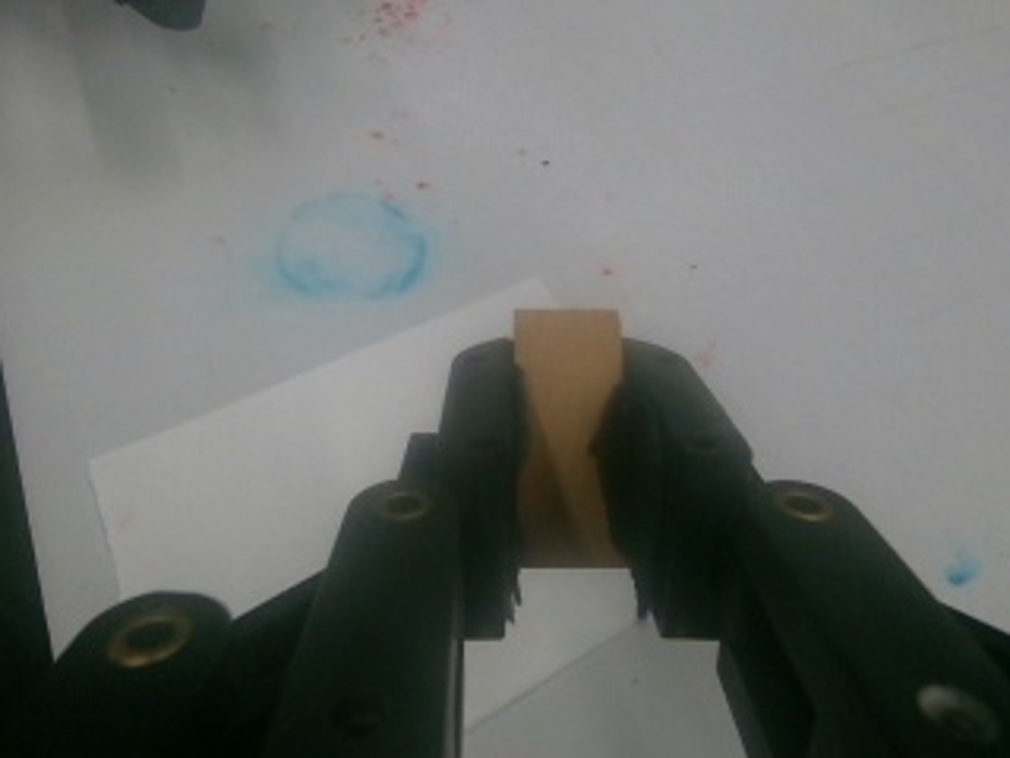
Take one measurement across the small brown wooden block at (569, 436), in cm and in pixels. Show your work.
Real size ≈ 3.6 cm
Edge pixels: (569, 311), (569, 566)
Size in the image = 566 - 311 = 255 px
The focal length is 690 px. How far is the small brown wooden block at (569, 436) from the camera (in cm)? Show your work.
Distance from the camera = focal length × real size / size in the image = 690 × 3.6 / 255 = 9.7 cm
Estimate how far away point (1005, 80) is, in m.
0.318
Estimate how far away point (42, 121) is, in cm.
23.7
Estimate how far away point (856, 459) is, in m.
0.211
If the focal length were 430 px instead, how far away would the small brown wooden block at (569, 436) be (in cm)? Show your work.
Distance from the camera = focal length × real size / size in the image = 430 × 3.6 / 255 = 6.1 cm
